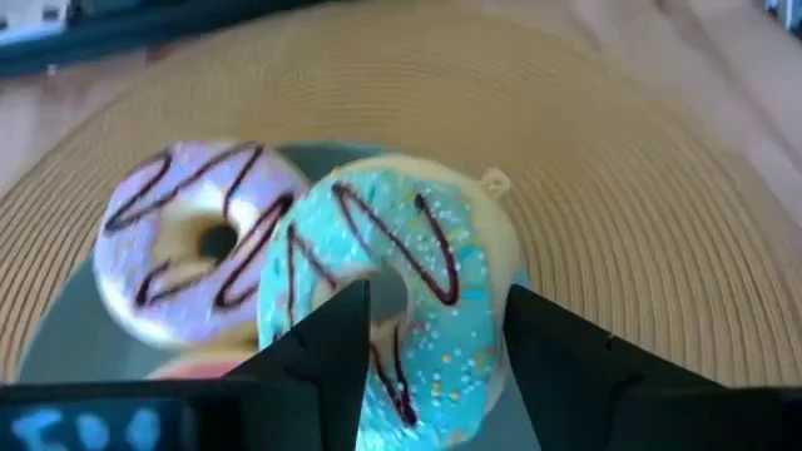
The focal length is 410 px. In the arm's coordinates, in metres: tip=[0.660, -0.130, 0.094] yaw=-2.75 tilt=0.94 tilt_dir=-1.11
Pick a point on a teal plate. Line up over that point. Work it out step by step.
Teal plate: pixel (82, 350)
Spot straight below the gripper: (442, 299)
Gap right in the picture ~ -0.161 m
Gap up in the picture ~ 0.010 m (as if seen from straight overhead; perspective puts the point's pixel below the landing spot)
Picture right, in the arm's axes = (cos(yaw), sin(yaw)) = (cos(-2.75), sin(-2.75)) = (-0.924, -0.382)
Picture up, in the arm's axes = (-sin(yaw), cos(yaw)) = (0.382, -0.924)
Move = gap right * picture right + gap up * picture up = -0.161 * (-0.924, -0.382) + 0.010 * (0.382, -0.924) = (0.153, 0.052) m
Target = tip + move = (0.660, -0.130) + (0.153, 0.052) = (0.813, -0.078) m
Length of the move = sqrt(0.153**2 + 0.052**2) = 0.162 m
Lined up before the move (within 0.02 m)? 0.162 >= 0.02, so no
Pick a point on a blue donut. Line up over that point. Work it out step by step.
Blue donut: pixel (380, 214)
Spot straight below the gripper: (442, 299)
Gap right in the picture ~ -0.015 m
Gap up in the picture ~ 0.018 m
Picture right, in the arm's axes = (cos(yaw), sin(yaw)) = (cos(-2.75), sin(-2.75)) = (-0.924, -0.382)
Picture up, in the arm's axes = (-sin(yaw), cos(yaw)) = (0.382, -0.924)
Move = gap right * picture right + gap up * picture up = -0.015 * (-0.924, -0.382) + 0.018 * (0.382, -0.924) = (0.021, -0.011) m
Target = tip + move = (0.660, -0.130) + (0.021, -0.011) = (0.681, -0.141) m
Length of the move = sqrt(0.021**2 + (-0.011)**2) = 0.024 m
Lined up before the move (within 0.02 m)? 0.024 >= 0.02, so no
